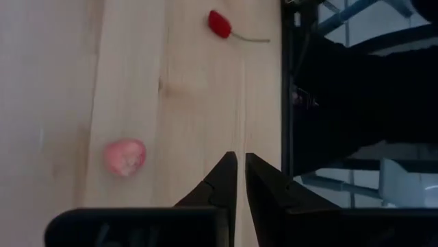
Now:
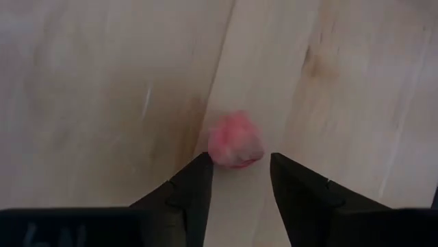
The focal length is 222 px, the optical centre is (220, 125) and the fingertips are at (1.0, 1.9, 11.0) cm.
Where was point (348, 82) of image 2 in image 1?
[194, 97]
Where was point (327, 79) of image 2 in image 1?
[178, 97]
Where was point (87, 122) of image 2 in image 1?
out of view
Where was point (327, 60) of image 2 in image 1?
[175, 85]
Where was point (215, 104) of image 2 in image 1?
[98, 130]
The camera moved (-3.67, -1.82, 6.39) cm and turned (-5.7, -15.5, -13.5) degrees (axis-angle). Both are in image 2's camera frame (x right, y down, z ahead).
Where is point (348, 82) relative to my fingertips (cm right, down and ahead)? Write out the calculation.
In image 1: (194, 97)
Lens distortion: small
Corrected for the turn = (194, 97) rotated by (5.7, 15.5, 13.5) degrees = (264, 76)
Disparity in x = 264 - 348 = -84 px
Pixels from centre = 264 - 220 = 44 px
Depth = (focal length × move right - pixels from centre × move ahead) / disparity = (222 × (-3.67) - 44 × 6.39) / (-84) = (-814.74 - 281.16) / (-84) = -1095.9 / (-84) = 13.0 cm
Right of the camera = (x - centre x) × depth / focal length = (348 - 220) × 13.0 / 222 = 7.5 cm
Down from the camera = (y - centre y) × depth / focal length = (82 - 125) × 13.0 / 222 = -2.5 cm
From the fingertips = (right, down, depth) - fingertips = (7.5, -2.5, 13.0) - (1.0, 1.9, 11.0) = (6.5, -4.4, 2.0) cm
Between the fingers? no
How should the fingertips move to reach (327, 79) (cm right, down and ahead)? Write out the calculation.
In image 1: (178, 97)
Lens distortion: small
Corrected for the turn = (178, 97) rotated by (5.7, 15.5, 13.5) degrees = (248, 73)
Disparity in x = 248 - 327 = -79 px
Pixels from centre = 248 - 220 = 28 px
Depth = (focal length × move right - pixels from centre × move ahead) / disparity = (222 × (-3.67) - 28 × 6.39) / (-79) = (-814.74 - 178.92) / (-79) = -993.66 / (-79) = 12.6 cm
Right of the camera = (x - centre x) × depth / focal length = (327 - 220) × 12.6 / 222 = 6.1 cm
Down from the camera = (y - centre y) × depth / focal length = (79 - 125) × 12.6 / 222 = -2.6 cm
From the fingertips = (right, down, depth) - fingertips = (6.1, -2.6, 12.6) - (1.0, 1.9, 11.0) = (5.1, -4.5, 1.6) cm
Between the fingers? no
